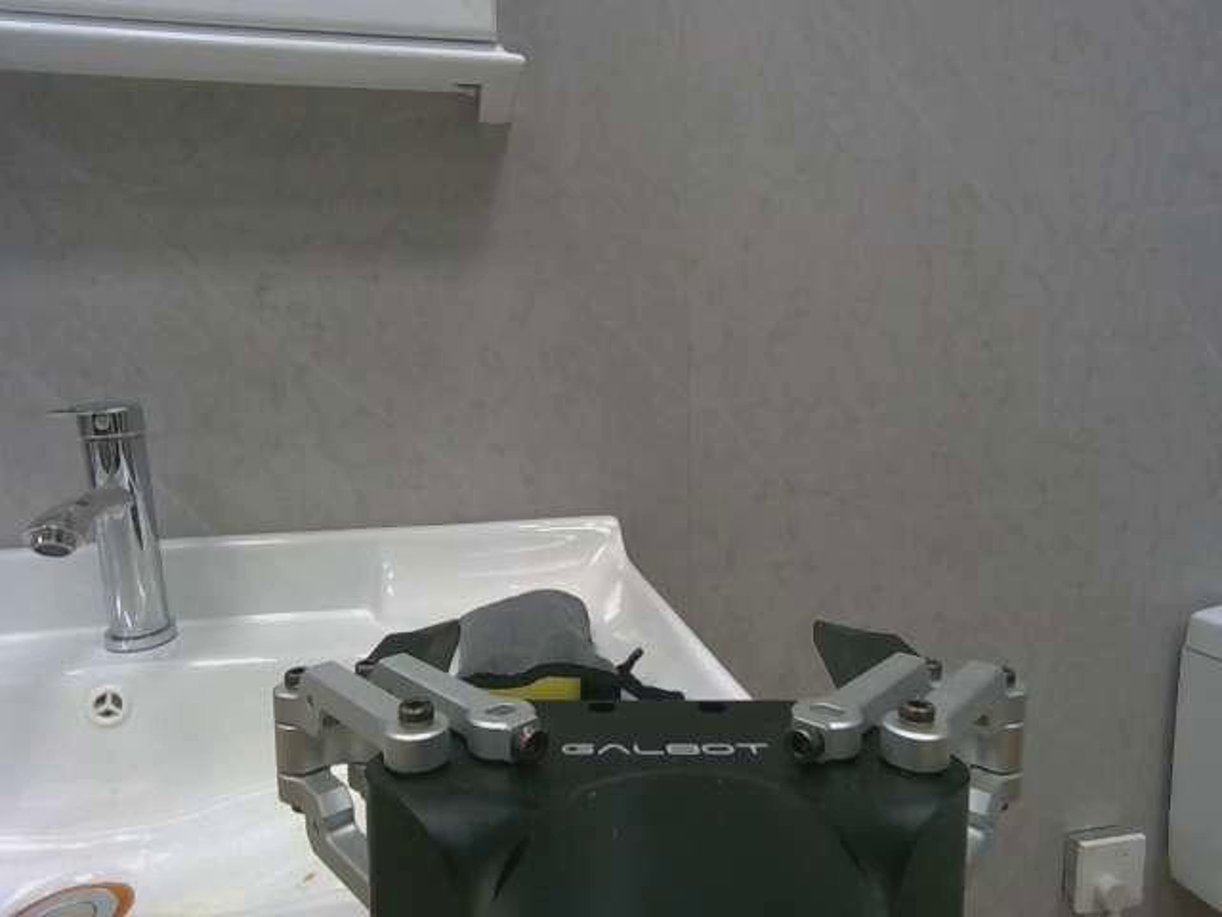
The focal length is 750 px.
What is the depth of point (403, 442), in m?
0.686
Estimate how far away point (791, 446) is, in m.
0.762
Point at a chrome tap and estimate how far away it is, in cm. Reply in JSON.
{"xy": [115, 528], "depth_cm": 56.6}
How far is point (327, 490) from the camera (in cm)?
67.8
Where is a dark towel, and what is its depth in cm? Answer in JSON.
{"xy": [514, 629], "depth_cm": 48.5}
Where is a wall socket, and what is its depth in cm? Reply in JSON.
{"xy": [1110, 862], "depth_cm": 85.3}
